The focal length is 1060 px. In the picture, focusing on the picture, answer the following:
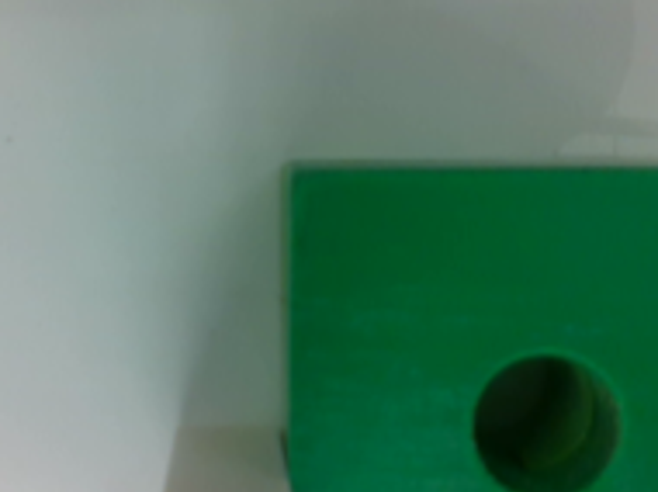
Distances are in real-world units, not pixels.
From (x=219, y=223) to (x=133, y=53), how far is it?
0.026m

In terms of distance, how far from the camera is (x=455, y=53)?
0.489ft

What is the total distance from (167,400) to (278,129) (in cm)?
4.1

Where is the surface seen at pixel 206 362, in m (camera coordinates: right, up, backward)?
(-0.017, -0.016, -0.150)

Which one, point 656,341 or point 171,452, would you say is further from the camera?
point 171,452

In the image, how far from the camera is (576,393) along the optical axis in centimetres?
13.5

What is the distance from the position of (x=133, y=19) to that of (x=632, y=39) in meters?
0.070

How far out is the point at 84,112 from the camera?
0.473 ft

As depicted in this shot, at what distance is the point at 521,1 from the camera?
14.9 cm

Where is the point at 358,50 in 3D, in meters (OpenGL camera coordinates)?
(0.004, 0.027, -0.147)

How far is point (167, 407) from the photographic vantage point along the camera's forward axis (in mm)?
150

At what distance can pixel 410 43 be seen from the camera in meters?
0.148

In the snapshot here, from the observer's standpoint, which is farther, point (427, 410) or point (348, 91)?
point (348, 91)

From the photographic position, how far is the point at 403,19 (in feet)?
0.484

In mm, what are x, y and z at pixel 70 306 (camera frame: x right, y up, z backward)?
(-36, -8, -147)

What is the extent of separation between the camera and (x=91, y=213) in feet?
0.479

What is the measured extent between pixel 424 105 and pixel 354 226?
3.6cm

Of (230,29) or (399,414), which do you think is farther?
(230,29)

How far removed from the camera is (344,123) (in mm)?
148

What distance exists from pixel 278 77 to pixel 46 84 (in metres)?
0.032

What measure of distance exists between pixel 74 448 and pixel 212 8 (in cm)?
6.4
